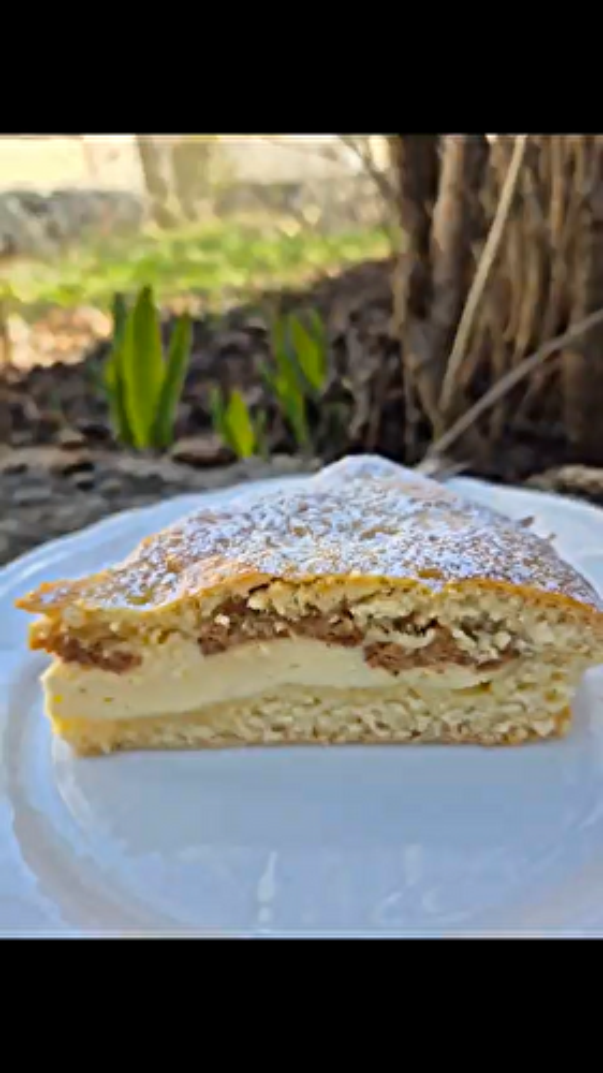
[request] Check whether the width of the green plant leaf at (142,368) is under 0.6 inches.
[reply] No
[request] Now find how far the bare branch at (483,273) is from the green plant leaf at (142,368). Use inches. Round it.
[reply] 10 inches
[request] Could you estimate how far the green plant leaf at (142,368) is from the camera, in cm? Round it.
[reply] 102 centimeters
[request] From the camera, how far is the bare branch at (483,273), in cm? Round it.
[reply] 109 centimeters
